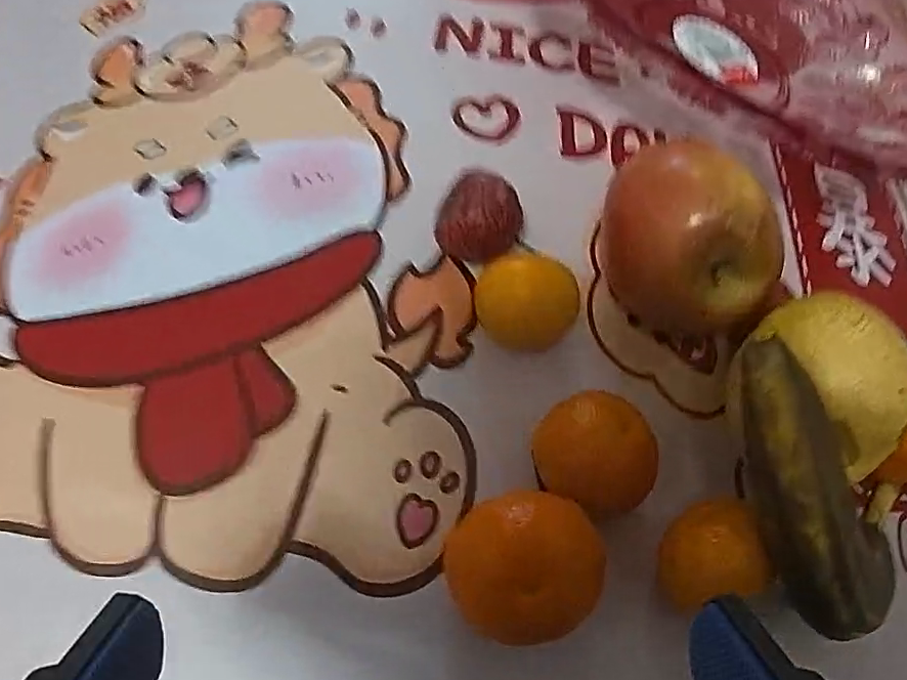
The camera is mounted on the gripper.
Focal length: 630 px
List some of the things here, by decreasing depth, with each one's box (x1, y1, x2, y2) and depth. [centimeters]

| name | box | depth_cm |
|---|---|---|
| dark red fruit | [435, 169, 524, 263] | 20.5 |
| orange citrus fruit | [474, 248, 580, 351] | 19.7 |
| orange citrus fruit | [531, 390, 659, 516] | 17.9 |
| red apple | [599, 140, 784, 336] | 17.5 |
| orange citrus fruit | [657, 498, 774, 612] | 17.2 |
| orange citrus fruit | [443, 491, 606, 645] | 16.4 |
| brown banana | [736, 338, 896, 640] | 14.1 |

